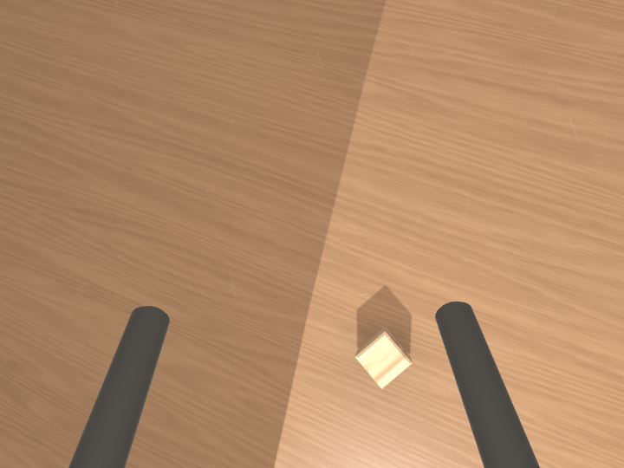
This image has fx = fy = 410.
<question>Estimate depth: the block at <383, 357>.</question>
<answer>Around 237 millimeters.</answer>
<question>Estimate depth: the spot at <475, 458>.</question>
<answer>Around 246 millimeters.</answer>
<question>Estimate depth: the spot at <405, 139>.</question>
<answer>Around 270 millimeters.</answer>
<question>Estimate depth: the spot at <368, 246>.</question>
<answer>Around 268 millimeters.</answer>
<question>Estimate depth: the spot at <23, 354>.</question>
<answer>Around 303 millimeters.</answer>
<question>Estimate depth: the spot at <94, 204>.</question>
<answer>Around 305 millimeters.</answer>
